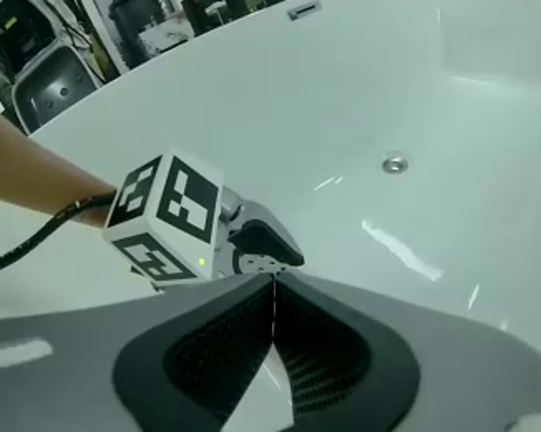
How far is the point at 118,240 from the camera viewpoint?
17.8cm

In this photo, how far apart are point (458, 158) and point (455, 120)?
176 millimetres

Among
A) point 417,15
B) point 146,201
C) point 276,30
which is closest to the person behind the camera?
point 146,201

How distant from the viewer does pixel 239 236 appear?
0.278m

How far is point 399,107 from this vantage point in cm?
72.5

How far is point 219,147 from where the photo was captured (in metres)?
0.533

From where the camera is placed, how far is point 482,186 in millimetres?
474

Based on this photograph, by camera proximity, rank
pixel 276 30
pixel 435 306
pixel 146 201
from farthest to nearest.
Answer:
pixel 276 30 > pixel 435 306 > pixel 146 201

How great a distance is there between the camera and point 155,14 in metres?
1.807

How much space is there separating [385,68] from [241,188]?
1.914ft

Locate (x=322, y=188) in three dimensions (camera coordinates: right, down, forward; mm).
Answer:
(145, -73, 683)

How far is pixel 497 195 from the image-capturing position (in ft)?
1.460

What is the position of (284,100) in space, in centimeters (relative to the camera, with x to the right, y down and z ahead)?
(3.4, -27.3, 55.0)

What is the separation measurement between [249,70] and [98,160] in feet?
1.220

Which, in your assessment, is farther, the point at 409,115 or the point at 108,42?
the point at 108,42

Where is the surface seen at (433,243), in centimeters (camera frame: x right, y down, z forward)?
(33.0, 7.0, 46.7)

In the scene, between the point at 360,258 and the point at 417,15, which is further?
the point at 417,15

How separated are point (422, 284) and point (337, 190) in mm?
321

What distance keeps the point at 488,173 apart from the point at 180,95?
2.395 ft

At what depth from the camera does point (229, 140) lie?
535mm

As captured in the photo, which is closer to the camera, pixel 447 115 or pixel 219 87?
pixel 219 87

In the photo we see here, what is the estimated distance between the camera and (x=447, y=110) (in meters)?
0.658

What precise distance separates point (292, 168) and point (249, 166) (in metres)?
0.122
